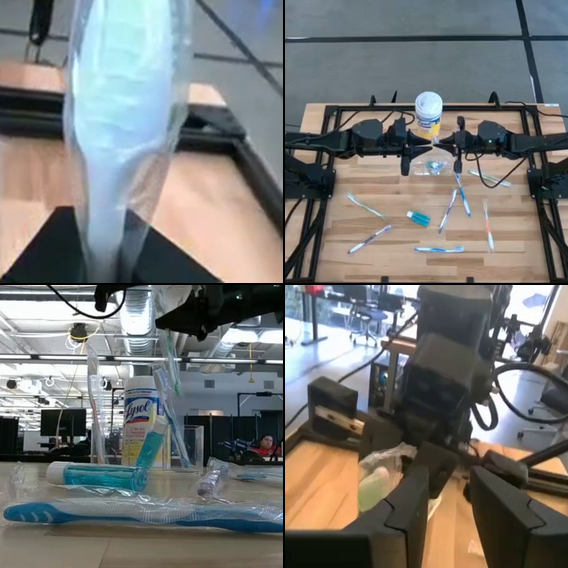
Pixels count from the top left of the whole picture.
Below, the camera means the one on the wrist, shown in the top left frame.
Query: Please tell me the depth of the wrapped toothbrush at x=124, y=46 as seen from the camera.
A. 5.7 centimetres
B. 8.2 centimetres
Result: B.
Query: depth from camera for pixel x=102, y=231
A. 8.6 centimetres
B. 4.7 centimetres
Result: A.
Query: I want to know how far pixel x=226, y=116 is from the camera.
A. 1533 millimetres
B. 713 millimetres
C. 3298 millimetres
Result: B.
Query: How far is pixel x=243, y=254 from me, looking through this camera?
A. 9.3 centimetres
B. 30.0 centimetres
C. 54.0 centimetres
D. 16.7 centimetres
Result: C.
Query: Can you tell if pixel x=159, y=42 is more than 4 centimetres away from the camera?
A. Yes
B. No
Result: A.
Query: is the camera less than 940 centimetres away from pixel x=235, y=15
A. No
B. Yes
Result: B.
